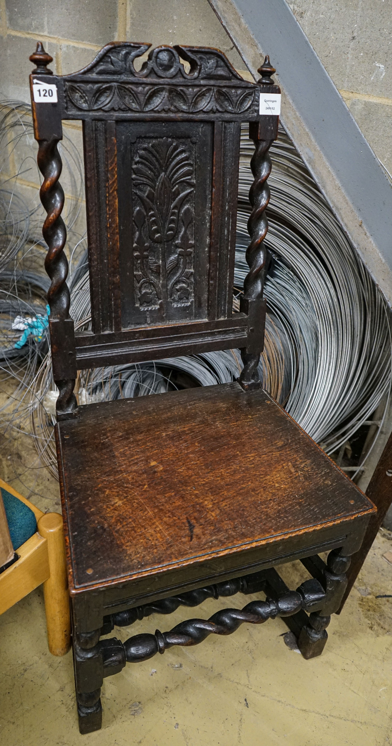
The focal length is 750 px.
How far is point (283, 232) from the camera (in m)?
1.833
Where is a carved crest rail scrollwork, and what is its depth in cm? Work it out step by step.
Pixel: (159, 83)
Opposite edges: (64, 80), (258, 89)
Size in the image = sqrt((258 - 64)**2 + (89 - 80)**2) = 194 px
Real size ~ 33.8 cm
Distance = focal length * real size / size in the image = 750 * 33.8 / 194 = 130.7 cm
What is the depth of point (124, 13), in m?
2.054
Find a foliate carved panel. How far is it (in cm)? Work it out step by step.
Pixel: (164, 220)
Opposite edges: (162, 321), (165, 123)
Size in the image = sqrt((165 - 162)**2 + (321 - 123)**2) = 198 px
Real size ~ 37.3 cm
Distance = focal length * real size / size in the image = 750 * 37.3 / 198 = 141.3 cm
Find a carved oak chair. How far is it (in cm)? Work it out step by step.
Pixel: (155, 304)
Opposite edges: (139, 48), (202, 638)
Size in the image = sqrt((202 - 139)**2 + (638 - 48)**2) = 593 px
Real size ~ 108.3 cm
Distance = focal length * real size / size in the image = 750 * 108.3 / 593 = 137.0 cm
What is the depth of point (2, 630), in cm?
160.1
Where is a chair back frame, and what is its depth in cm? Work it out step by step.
Pixel: (155, 206)
Opposite edges: (152, 358), (158, 48)
Size in the image = sqrt((158 - 152)**2 + (358 - 48)**2) = 310 px
Real size ~ 57.5 cm
Distance = focal length * real size / size in the image = 750 * 57.5 / 310 = 139.1 cm
